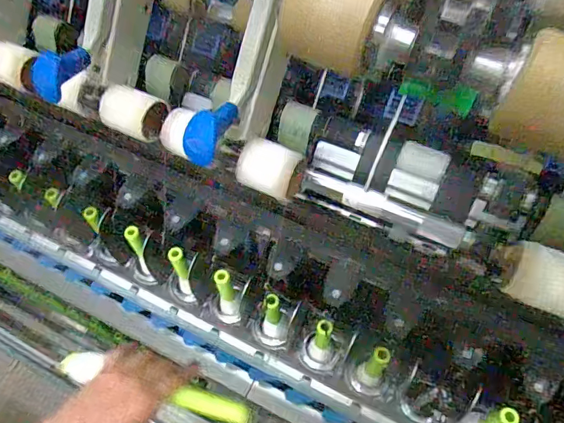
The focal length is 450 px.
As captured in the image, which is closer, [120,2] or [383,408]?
[120,2]

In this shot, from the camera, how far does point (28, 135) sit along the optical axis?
57.7 cm

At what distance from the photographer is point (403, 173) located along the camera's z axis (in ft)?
1.22

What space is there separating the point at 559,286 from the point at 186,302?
19.22 inches

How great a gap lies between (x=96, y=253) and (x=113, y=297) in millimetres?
189

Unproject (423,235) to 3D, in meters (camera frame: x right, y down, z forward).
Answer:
(0.122, 0.020, 0.383)

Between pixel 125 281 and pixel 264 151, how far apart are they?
0.43 meters

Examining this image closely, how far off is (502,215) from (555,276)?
74mm

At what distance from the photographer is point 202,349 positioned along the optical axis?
82.6 centimetres

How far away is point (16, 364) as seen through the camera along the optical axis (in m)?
1.30

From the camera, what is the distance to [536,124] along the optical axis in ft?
0.39

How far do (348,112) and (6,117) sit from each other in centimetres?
45.6

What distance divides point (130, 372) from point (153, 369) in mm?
21

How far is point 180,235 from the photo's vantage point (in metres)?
0.54

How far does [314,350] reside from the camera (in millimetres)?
592

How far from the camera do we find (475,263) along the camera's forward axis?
1.210ft

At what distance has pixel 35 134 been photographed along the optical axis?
56.9cm

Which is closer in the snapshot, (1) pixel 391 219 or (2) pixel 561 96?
(2) pixel 561 96

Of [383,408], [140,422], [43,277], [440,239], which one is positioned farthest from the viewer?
[43,277]

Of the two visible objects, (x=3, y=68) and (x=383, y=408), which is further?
(x=383, y=408)

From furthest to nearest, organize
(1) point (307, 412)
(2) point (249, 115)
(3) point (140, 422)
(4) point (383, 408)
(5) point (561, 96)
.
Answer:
(1) point (307, 412), (4) point (383, 408), (3) point (140, 422), (2) point (249, 115), (5) point (561, 96)

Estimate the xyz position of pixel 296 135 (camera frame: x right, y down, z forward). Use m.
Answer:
(0.012, -0.064, 0.374)

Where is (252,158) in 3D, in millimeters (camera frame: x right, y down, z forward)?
(-23, -42, 348)
